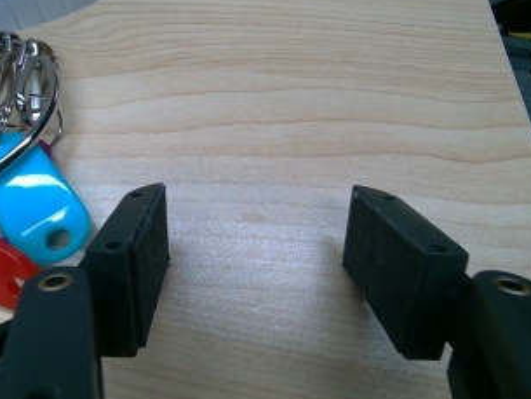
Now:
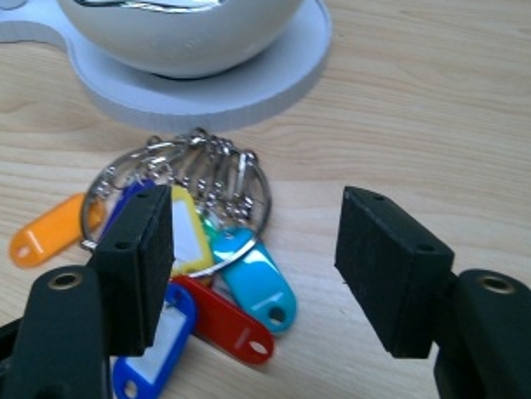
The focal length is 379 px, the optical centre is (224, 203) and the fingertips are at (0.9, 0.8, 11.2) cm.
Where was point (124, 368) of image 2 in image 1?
out of view
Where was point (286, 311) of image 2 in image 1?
[73, 232]
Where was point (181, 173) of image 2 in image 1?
out of view
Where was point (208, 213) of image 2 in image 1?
out of view
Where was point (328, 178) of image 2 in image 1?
[148, 68]
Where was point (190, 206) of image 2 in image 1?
out of view
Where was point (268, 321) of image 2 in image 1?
[44, 248]
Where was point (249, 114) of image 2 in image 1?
[44, 3]
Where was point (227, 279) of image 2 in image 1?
out of view
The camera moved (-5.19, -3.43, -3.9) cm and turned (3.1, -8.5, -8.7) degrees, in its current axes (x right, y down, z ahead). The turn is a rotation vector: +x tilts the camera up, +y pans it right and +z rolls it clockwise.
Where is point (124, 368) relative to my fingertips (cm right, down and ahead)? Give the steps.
In image 1: out of view, so can't triangulate
Depth by eye ≈ 13.5 cm
Right of the camera = (x - centre x) × depth / focal length = (124 - 224) × 13.5 / 379 = -3.6 cm
Down from the camera = (y - centre y) × depth / focal length = (368 - 203) × 13.5 / 379 = 5.9 cm
From the fingertips = (right, down, depth) - fingertips = (-3.6, 5.9, 13.5) - (0.9, 0.8, 11.2) = (-4.5, 5.1, 2.3) cm
Between the fingers? no
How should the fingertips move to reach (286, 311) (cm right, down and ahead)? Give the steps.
In image 1: (73, 232)
Lens distortion: small
With the camera's turn undone = (73, 232) rotated by (-3.1, 8.5, 8.7) degrees = (130, 233)
Disparity in x = 130 - 286 = -156 px
Pixels from centre = 130 - 224 = -94 px
Depth = (focal length × move right - pixels from centre × move ahead) / disparity = (379 × (-5.19) - (-94) × (-3.9)) / (-156) = (-1967.01 - 366.6) / (-156) = -2333.61 / (-156) = 15.0 cm
Right of the camera = (x - centre x) × depth / focal length = (286 - 224) × 15.0 / 379 = 2.5 cm
Down from the camera = (y - centre y) × depth / focal length = (311 - 203) × 15.0 / 379 = 4.3 cm
From the fingertips = (right, down, depth) - fingertips = (2.5, 4.3, 15.0) - (0.9, 0.8, 11.2) = (1.6, 3.5, 3.8) cm
Between the fingers? no
